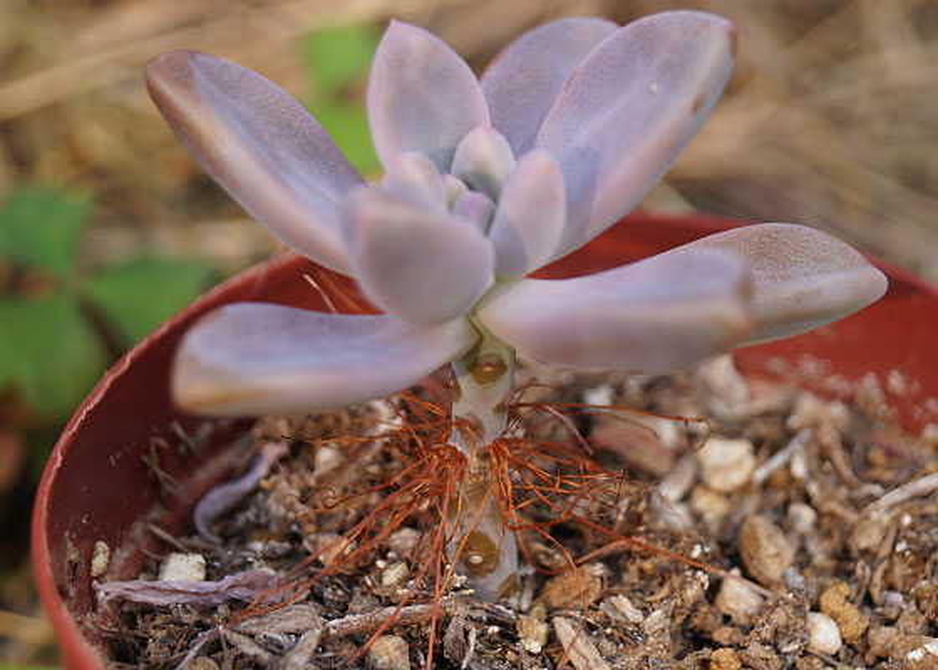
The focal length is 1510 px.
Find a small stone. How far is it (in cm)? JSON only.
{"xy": [764, 550], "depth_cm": 18.8}
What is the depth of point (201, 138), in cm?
15.5
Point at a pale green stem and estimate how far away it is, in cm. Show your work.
Location: (478, 486)
Edge pixels: (478, 325), (484, 597)
Span in the image = √((484 - 478)² + (597 - 325)²) = 272 px
Real span ≈ 3.0 cm
Distance from the camera = focal length · real span / span in the image = 1510 · 3.0 / 272 = 16.7 cm
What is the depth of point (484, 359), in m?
0.157
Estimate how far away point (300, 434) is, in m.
0.204
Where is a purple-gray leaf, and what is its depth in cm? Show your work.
Location: (305, 360)
Edge pixels: (175, 371), (469, 347)
Span in the image = √((469 - 175)² + (371 - 347)²) = 295 px
Real span ≈ 2.8 cm
Distance from the camera = focal length · real span / span in the image = 1510 · 2.8 / 295 = 14.3 cm
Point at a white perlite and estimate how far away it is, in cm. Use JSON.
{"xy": [726, 463], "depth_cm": 20.5}
